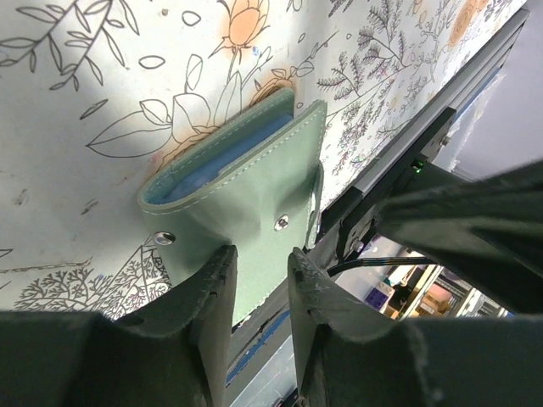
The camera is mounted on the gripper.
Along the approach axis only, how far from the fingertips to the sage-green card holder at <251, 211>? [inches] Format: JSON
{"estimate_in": 0.3}
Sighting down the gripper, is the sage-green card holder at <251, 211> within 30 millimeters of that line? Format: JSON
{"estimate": true}
